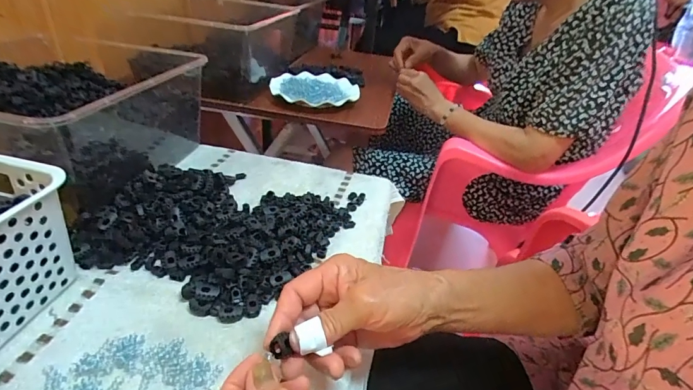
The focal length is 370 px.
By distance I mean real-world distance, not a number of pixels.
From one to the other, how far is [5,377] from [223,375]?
0.163 metres

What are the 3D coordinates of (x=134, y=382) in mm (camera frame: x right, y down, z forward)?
(-166, 147, 292)

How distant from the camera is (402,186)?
2.739 ft

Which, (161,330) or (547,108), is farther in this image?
(547,108)

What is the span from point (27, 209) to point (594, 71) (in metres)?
0.753

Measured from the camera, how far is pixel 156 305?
1.165 feet

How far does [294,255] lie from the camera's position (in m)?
0.413

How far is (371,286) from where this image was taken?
27.6cm

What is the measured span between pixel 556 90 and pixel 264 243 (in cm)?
57.1

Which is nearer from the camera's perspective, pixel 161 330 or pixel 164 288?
pixel 161 330

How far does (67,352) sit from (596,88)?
2.547ft

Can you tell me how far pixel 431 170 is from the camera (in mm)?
836

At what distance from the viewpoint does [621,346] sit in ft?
0.855

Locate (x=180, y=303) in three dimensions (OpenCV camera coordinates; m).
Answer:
(-0.160, 0.105, 0.359)

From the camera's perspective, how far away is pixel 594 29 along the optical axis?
0.611m

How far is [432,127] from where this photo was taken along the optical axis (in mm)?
1070

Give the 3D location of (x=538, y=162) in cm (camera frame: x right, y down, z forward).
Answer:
(35.2, -6.0, 68.2)

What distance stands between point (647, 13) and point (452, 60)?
0.484 m

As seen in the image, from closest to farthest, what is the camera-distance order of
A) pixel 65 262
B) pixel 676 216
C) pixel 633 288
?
1. pixel 676 216
2. pixel 633 288
3. pixel 65 262

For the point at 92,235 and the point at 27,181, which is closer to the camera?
the point at 27,181

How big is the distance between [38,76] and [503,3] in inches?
50.56

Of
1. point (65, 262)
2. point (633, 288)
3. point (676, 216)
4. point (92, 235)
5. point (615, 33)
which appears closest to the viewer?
point (676, 216)

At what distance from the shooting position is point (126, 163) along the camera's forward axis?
44.9 cm
